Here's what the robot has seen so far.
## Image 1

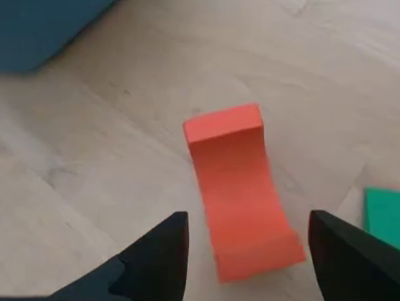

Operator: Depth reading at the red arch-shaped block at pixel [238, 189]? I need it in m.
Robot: 0.135 m
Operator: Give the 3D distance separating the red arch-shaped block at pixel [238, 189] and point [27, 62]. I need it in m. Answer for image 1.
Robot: 0.116 m
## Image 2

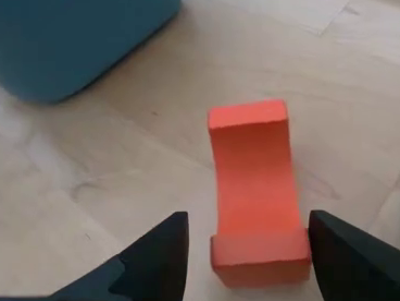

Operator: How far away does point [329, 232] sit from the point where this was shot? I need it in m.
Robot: 0.088 m
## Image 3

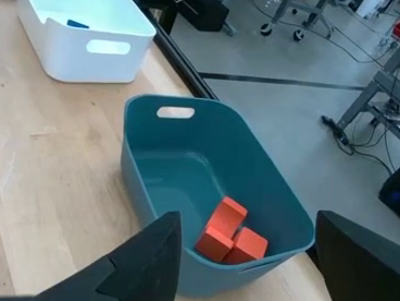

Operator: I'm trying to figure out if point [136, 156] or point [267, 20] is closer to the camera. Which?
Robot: point [136, 156]
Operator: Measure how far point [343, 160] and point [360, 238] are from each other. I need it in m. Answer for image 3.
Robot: 2.504 m
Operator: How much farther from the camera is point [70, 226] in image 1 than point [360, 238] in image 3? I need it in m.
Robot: 0.072 m
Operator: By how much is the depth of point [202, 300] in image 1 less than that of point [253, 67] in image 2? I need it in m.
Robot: 0.043 m
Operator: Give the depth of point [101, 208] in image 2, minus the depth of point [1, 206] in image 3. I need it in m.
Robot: -0.150 m
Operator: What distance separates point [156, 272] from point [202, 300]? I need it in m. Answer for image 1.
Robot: 0.076 m
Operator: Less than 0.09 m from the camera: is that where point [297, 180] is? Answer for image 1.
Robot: no
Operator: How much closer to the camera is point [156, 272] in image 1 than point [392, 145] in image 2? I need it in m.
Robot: 0.070 m
